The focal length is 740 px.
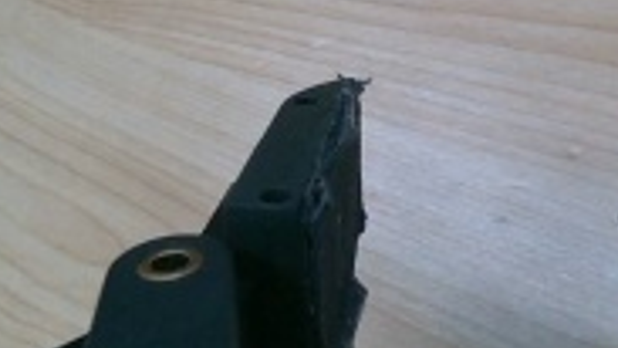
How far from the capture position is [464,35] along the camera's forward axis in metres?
0.164

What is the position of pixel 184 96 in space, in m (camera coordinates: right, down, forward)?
(-0.027, -0.018, 0.174)

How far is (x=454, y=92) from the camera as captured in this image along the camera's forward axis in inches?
6.16

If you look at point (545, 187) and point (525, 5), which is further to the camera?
point (525, 5)

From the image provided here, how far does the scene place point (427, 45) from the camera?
0.165 m

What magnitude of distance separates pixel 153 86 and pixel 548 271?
100 millimetres

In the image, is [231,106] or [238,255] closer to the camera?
[238,255]

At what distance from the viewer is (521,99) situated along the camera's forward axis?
0.496 ft

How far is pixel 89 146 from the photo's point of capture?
17.3 centimetres

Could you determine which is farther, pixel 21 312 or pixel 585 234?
pixel 21 312

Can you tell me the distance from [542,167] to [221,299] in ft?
0.304

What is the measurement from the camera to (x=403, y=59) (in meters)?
0.165

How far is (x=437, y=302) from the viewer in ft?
0.437

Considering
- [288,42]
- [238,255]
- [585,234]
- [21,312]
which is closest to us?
[238,255]

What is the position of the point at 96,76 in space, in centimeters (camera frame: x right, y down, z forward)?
(-4.9, -2.4, 18.4)

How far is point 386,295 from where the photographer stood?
0.137 meters

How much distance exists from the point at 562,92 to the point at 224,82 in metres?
0.077

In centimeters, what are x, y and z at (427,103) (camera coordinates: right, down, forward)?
(2.6, -1.5, 15.7)

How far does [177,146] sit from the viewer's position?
0.167m

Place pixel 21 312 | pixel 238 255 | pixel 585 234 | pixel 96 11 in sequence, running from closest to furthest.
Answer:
1. pixel 238 255
2. pixel 585 234
3. pixel 21 312
4. pixel 96 11

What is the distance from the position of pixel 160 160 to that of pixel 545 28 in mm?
90

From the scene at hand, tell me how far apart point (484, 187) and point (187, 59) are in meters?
0.079

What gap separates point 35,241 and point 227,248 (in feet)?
0.329
